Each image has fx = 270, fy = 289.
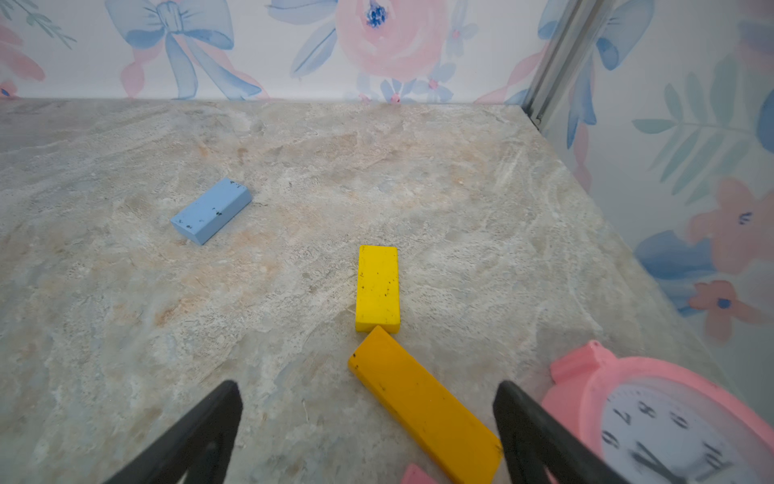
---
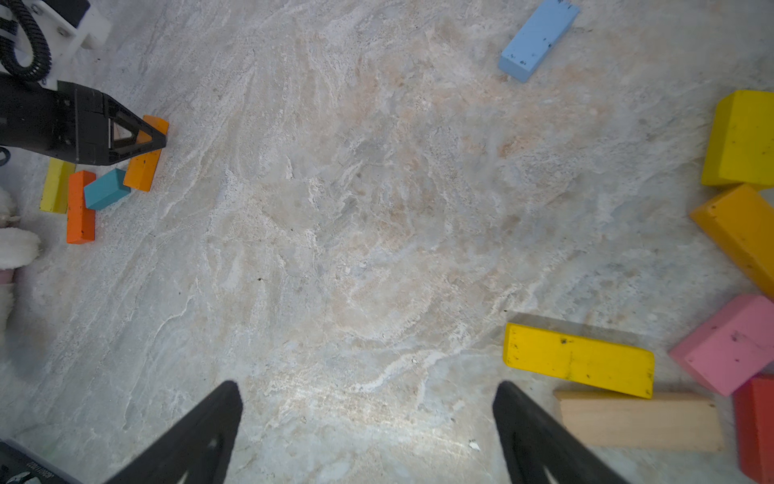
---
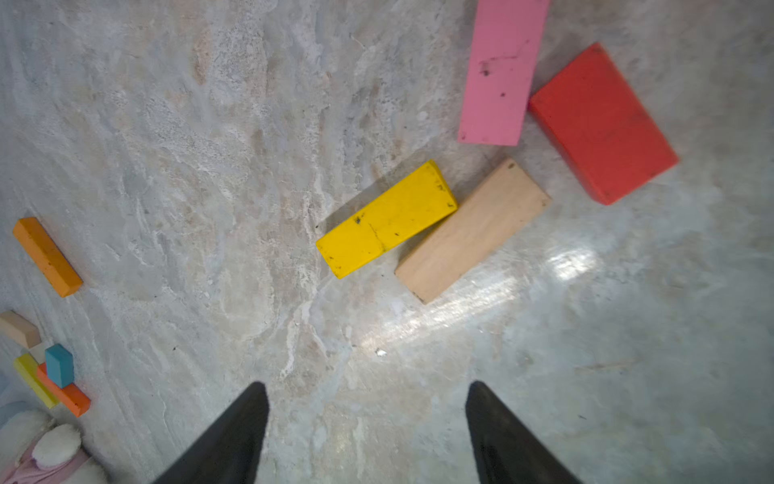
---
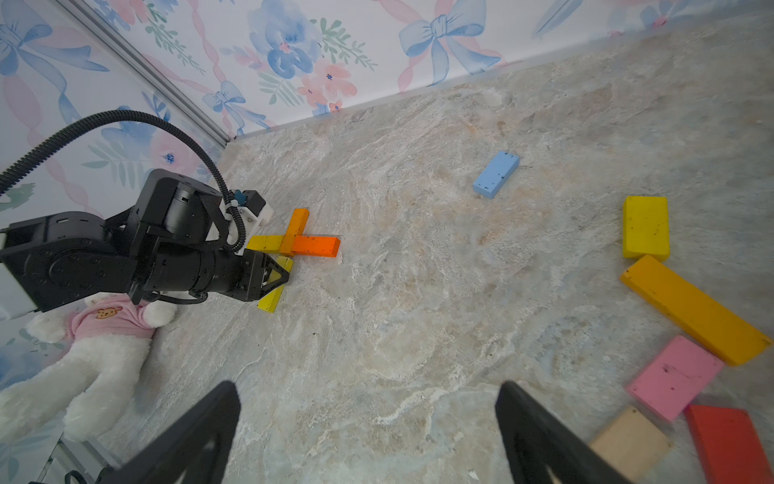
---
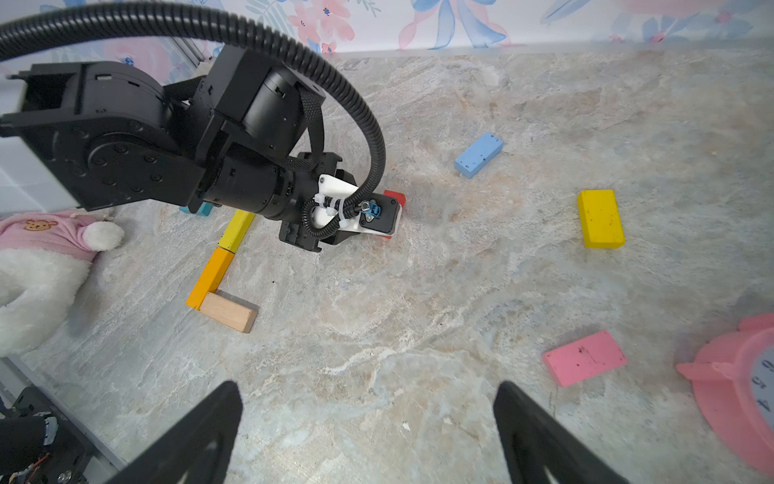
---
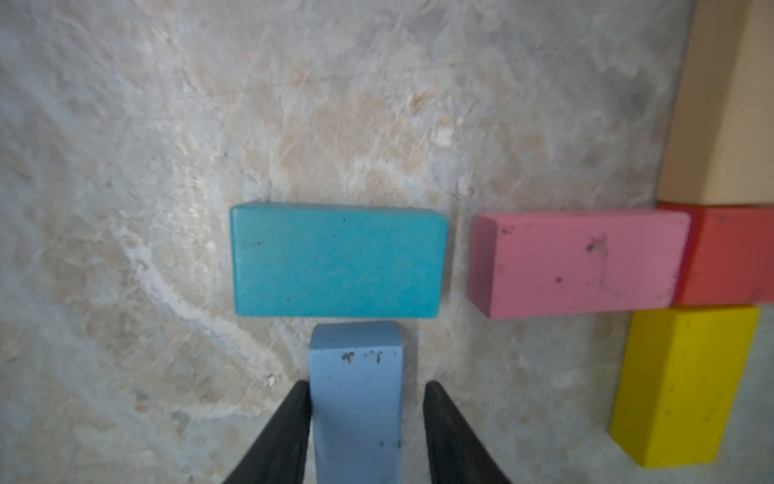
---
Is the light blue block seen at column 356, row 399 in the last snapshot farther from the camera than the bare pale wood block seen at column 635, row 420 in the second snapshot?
nope
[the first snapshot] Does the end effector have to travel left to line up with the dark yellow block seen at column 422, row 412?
nope
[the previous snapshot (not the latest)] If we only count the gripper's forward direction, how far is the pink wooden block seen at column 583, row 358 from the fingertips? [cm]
around 12.2 centimeters
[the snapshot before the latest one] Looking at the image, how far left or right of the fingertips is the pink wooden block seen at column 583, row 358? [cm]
right: 20.1 centimeters
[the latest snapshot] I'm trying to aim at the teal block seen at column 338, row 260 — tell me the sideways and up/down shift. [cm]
left: 1.0 centimeters and up: 4.9 centimeters
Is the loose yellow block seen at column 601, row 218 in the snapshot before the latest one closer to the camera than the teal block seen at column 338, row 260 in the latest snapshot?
nope
